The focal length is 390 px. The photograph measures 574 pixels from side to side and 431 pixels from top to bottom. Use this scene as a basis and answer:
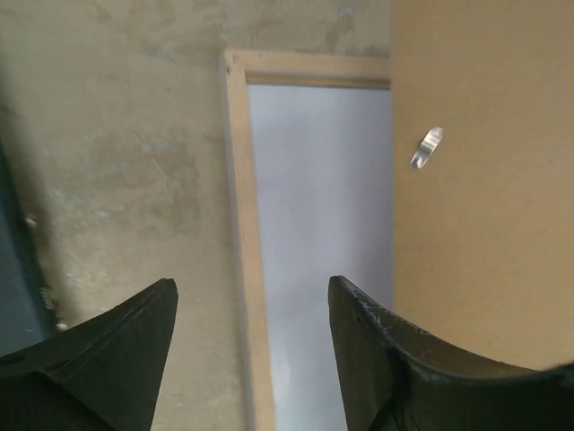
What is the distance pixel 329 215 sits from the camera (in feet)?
1.052

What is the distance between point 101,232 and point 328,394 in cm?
21.7

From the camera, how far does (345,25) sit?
338 millimetres

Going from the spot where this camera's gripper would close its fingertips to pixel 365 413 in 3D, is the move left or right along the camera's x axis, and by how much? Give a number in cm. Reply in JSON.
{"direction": "right", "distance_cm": 3.2}

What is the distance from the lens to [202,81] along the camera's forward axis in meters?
0.290

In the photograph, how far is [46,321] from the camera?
215mm

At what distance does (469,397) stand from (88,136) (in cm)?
27.8

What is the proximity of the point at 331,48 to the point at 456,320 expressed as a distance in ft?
0.790

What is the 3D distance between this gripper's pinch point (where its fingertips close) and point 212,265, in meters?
0.147

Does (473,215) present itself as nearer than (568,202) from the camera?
No

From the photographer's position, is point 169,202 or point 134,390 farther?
point 169,202

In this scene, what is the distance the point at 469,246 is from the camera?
0.646 feet

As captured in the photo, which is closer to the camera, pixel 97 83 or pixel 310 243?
pixel 97 83

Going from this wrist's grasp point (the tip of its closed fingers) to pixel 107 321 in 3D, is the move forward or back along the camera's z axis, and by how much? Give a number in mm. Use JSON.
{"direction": "back", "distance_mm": 53}

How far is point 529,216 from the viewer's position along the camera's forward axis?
17.5 cm

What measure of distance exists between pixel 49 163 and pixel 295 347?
0.223 meters

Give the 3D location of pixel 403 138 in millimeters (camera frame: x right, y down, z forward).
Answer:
(65, -43, 219)

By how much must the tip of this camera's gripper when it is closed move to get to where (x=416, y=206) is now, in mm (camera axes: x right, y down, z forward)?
(85, -32, 70)

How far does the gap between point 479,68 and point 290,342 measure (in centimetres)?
22.6

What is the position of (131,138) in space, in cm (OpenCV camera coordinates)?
(-11.1, -5.5, 27.1)

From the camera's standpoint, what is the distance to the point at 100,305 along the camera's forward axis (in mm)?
258

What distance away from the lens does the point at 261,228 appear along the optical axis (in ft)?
0.983

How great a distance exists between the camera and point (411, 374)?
65 millimetres

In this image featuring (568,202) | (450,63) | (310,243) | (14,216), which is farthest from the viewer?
(310,243)

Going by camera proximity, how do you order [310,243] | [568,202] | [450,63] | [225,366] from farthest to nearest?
[310,243], [225,366], [450,63], [568,202]

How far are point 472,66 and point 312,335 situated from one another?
21.9cm

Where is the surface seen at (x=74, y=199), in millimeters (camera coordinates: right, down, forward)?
(-145, -11, 256)
